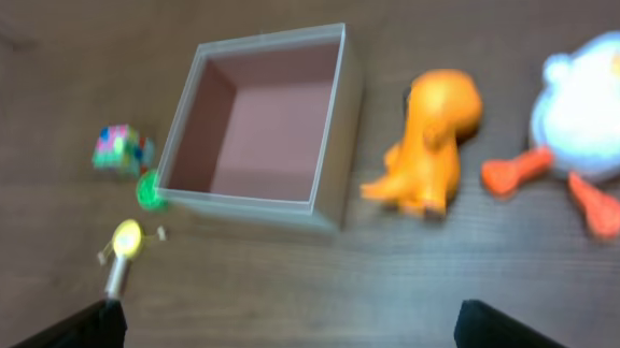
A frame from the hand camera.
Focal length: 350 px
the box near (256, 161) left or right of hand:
Left.
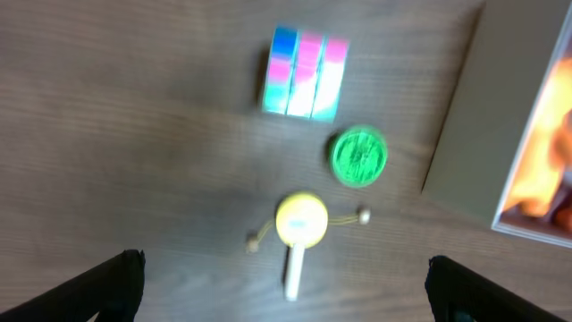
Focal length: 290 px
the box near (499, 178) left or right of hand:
Right.
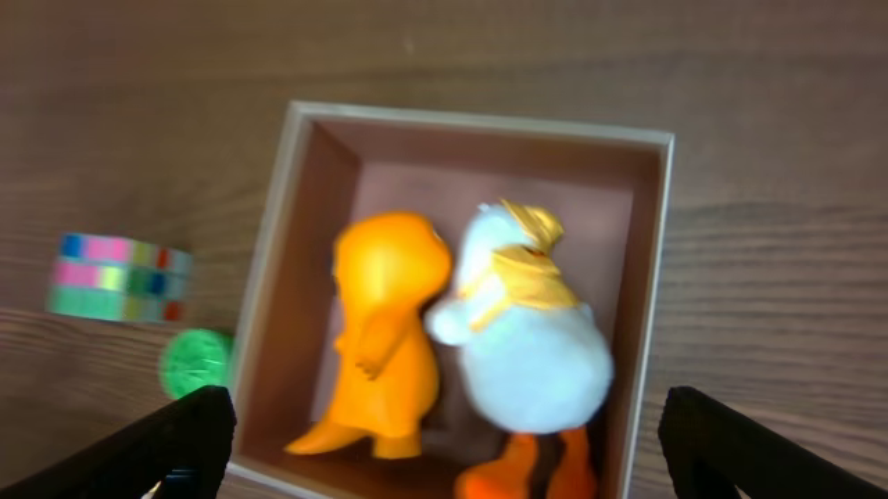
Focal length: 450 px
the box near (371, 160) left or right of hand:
Left.
